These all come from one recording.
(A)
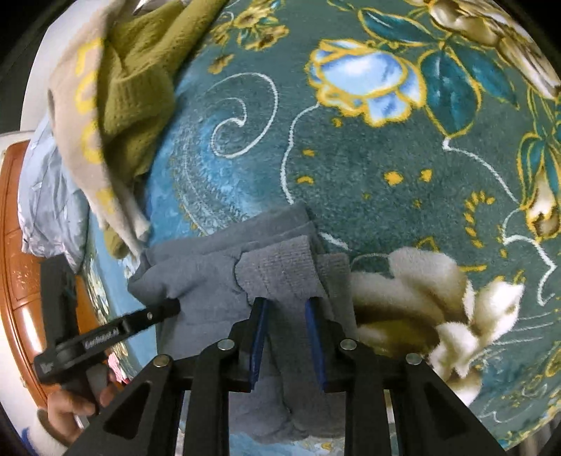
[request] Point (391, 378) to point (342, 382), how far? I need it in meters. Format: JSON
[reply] {"answer_m": 0.020}
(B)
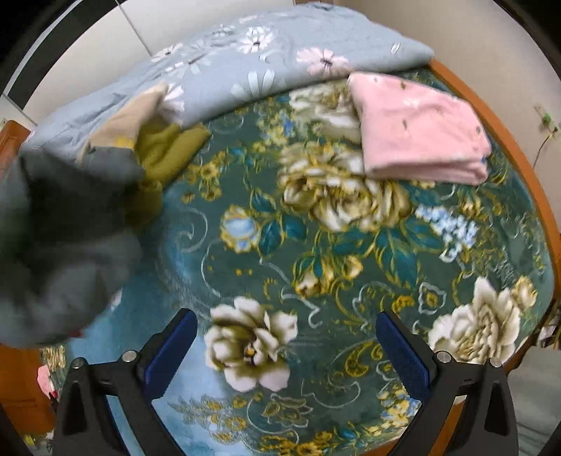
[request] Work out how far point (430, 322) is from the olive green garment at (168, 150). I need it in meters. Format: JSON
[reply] {"answer_m": 0.595}
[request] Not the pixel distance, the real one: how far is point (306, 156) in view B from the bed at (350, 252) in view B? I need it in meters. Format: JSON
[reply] {"answer_m": 0.190}
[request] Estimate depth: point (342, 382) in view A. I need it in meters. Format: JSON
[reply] {"answer_m": 0.064}
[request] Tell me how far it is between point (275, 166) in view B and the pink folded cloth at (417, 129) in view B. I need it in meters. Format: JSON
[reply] {"answer_m": 0.267}
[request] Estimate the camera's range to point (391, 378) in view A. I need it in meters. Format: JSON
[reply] {"answer_m": 0.063}
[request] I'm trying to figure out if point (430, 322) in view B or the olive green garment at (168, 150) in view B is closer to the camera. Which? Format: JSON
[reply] {"answer": "point (430, 322) in view B"}
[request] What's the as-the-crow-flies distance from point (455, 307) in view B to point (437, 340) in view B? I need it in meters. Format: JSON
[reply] {"answer_m": 0.062}
